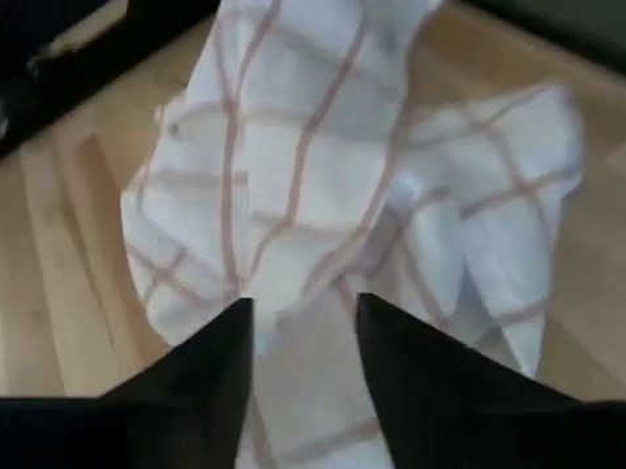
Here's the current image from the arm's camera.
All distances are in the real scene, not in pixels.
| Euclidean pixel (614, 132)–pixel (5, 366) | 43.3 centimetres |
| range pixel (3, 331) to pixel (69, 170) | 16.2 centimetres |
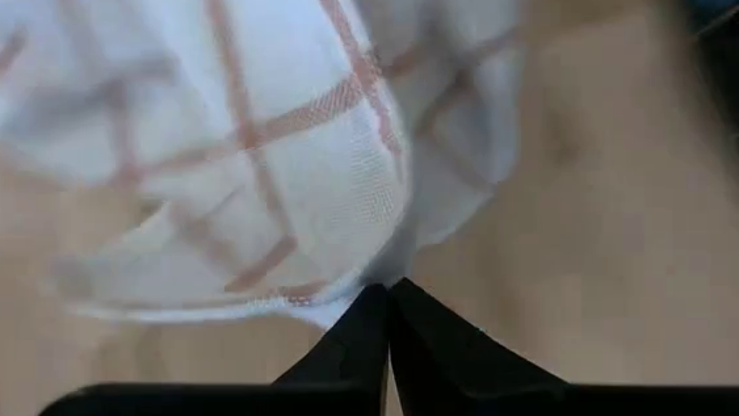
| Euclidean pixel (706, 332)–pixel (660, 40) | 12.0 centimetres |
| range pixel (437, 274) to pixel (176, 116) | 12.8 centimetres |
